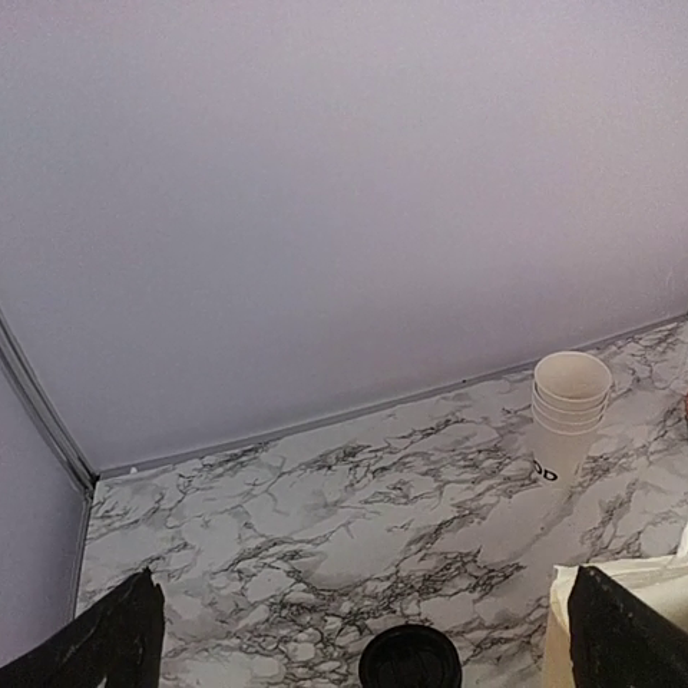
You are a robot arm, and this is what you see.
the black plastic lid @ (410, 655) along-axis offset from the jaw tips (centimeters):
17.5
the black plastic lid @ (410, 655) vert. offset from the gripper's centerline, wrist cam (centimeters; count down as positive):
33.0
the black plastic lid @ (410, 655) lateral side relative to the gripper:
right
